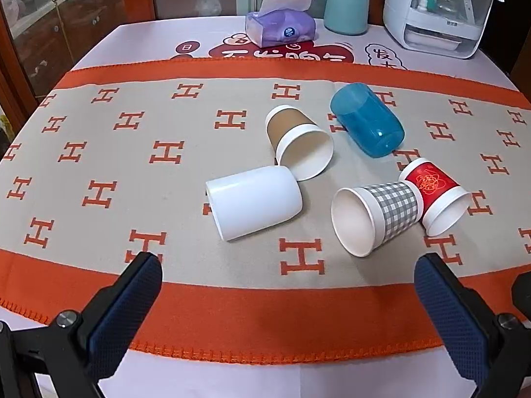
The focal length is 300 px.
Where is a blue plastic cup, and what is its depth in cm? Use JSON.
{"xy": [367, 119], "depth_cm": 39.4}
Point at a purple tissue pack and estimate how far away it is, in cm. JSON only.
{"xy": [280, 26], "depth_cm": 59.2}
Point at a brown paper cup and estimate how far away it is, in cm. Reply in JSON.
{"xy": [298, 141], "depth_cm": 35.1}
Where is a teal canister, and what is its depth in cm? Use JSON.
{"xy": [347, 6], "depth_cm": 62.9}
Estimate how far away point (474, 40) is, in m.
0.625
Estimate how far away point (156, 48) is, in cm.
61.4
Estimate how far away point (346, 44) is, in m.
0.653
